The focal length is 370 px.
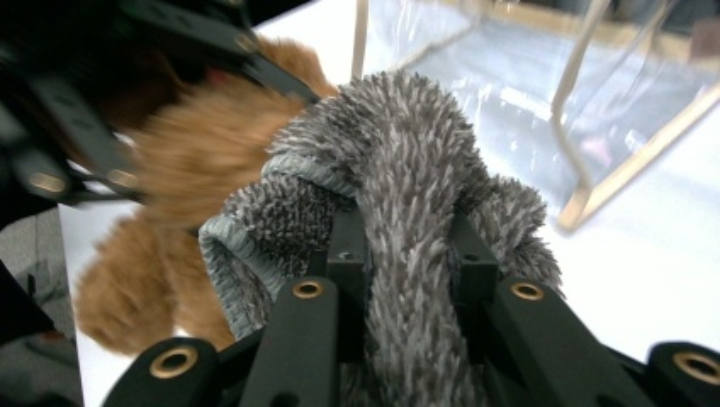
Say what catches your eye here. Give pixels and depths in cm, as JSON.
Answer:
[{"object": "sock", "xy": [408, 160], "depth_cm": 9.1}]

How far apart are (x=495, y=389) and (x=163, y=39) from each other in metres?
0.16

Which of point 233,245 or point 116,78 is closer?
point 233,245

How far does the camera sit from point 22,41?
0.12 m

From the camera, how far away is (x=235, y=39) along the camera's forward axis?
0.490 feet

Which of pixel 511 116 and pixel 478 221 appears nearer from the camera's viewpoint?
pixel 478 221

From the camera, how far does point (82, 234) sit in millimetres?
313

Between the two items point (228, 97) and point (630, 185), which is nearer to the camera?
point (228, 97)

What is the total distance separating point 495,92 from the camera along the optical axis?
13.36 inches

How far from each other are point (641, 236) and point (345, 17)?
46.3 centimetres

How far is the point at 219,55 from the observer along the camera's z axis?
0.15 meters

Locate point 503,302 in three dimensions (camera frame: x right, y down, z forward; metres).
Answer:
(0.026, 0.018, 0.067)

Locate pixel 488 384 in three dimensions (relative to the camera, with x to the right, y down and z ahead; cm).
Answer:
(2.4, 3.4, 6.8)

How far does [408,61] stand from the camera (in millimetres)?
402

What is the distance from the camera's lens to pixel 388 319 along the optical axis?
0.07 meters

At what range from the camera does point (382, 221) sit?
84mm

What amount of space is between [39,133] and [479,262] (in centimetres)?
14.9

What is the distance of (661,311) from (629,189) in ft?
0.28
